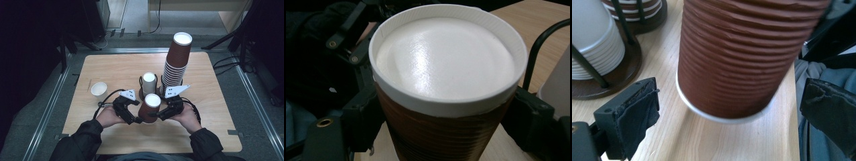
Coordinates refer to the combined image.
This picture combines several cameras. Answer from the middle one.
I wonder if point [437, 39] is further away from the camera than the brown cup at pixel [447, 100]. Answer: Yes
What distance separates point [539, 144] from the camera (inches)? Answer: It's roughly 2.8 inches from the lens.
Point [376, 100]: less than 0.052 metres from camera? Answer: No
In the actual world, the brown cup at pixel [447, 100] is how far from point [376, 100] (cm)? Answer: It comes to 4.6 centimetres.
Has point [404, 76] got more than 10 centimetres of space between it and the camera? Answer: No
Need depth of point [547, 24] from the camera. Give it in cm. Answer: Approximately 36.6 centimetres.
